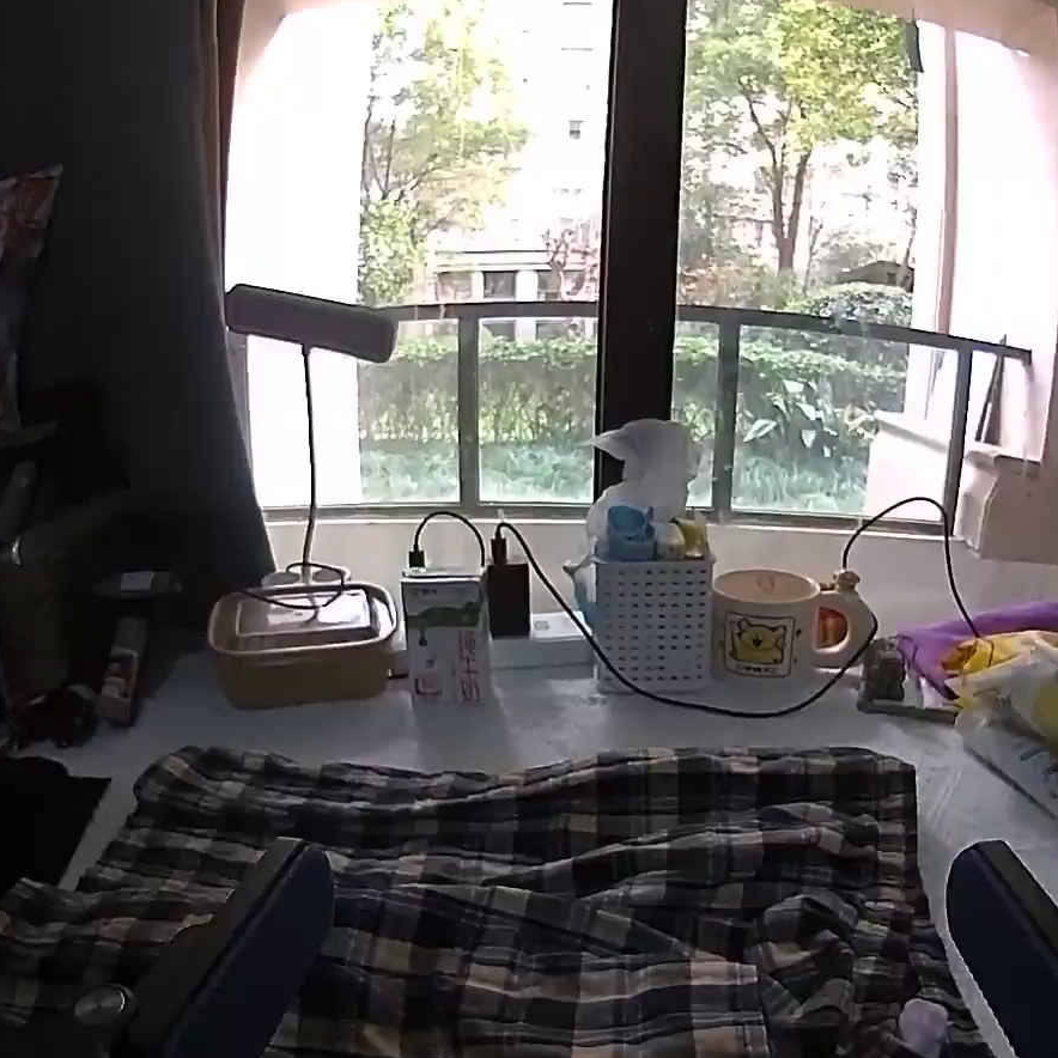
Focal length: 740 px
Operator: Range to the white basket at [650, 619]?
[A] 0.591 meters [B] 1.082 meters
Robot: [A]
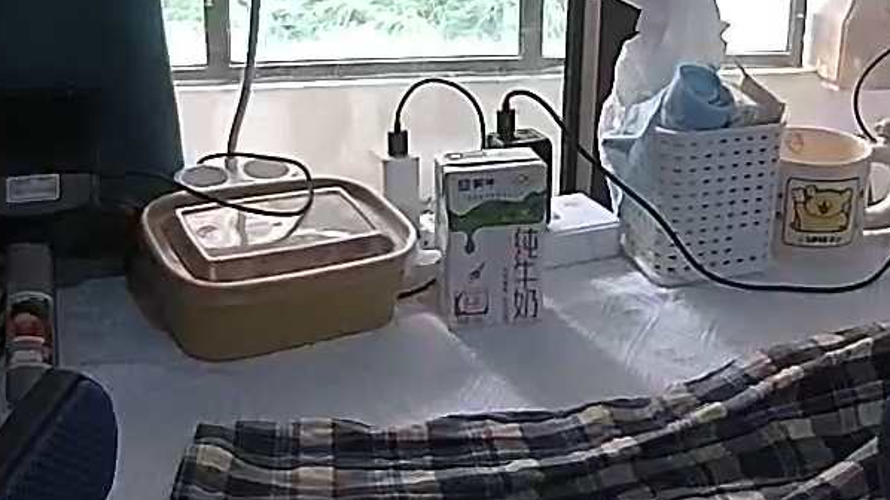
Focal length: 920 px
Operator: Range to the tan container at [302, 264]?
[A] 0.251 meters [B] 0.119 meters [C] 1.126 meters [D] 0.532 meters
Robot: [D]
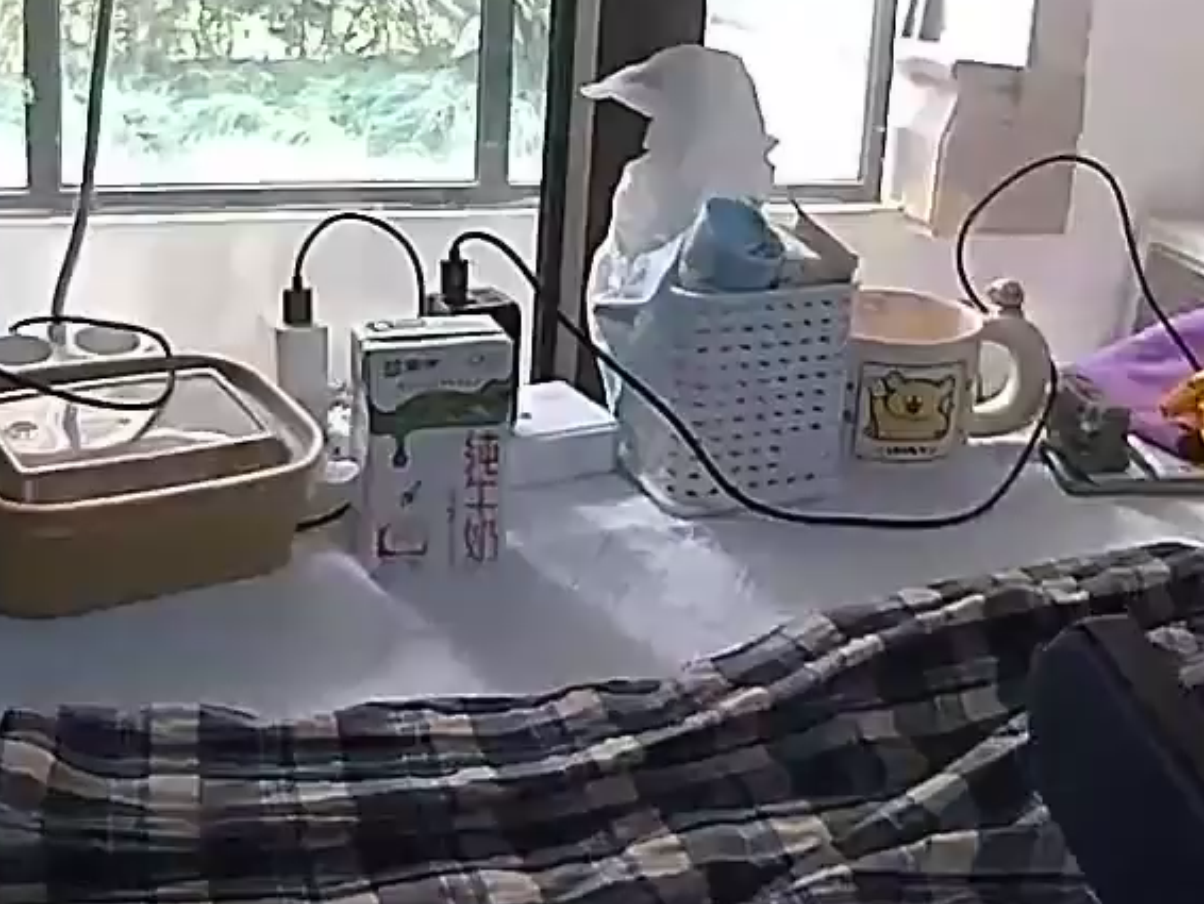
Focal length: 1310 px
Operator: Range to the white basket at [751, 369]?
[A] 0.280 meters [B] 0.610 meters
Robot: [B]
